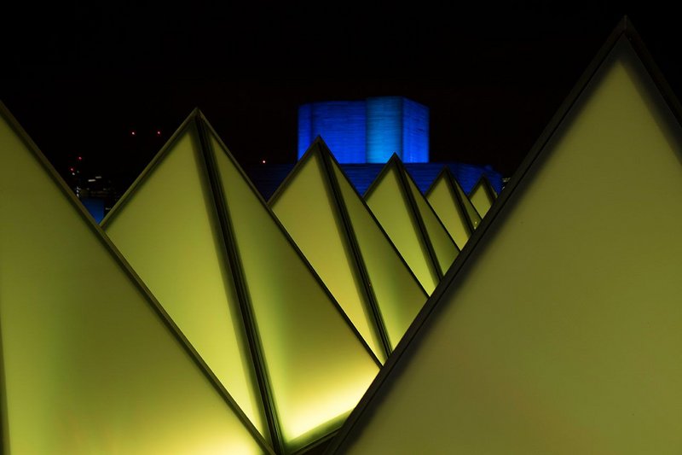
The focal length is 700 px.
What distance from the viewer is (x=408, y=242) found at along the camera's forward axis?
8.91m

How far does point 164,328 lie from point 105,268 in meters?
0.39

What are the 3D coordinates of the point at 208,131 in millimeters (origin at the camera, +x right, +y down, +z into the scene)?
(-913, -658, 4840)

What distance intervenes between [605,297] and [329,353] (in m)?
2.72

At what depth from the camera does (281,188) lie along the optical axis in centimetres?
648

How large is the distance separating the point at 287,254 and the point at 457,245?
22.6 ft

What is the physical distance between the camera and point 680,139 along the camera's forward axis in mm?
2275

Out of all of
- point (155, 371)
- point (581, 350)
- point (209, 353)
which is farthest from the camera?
point (209, 353)

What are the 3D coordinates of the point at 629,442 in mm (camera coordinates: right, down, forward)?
(891, 663, 2170)

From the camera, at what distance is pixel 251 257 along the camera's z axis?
4.52 meters

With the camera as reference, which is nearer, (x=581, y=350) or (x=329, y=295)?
(x=581, y=350)

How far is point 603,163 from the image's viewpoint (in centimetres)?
232

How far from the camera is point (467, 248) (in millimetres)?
2357

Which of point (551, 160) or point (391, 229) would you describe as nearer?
point (551, 160)

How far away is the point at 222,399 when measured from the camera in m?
3.37

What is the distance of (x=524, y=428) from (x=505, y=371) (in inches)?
7.3

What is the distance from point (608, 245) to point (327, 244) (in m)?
4.23

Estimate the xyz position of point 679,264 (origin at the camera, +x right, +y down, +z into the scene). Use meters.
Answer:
(1.06, 0.11, 2.20)

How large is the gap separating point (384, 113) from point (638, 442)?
2367cm

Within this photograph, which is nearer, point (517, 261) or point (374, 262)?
point (517, 261)

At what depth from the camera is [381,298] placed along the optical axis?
6562 mm

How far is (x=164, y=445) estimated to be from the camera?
121 inches

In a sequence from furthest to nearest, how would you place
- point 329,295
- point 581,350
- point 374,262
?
point 374,262 > point 329,295 > point 581,350
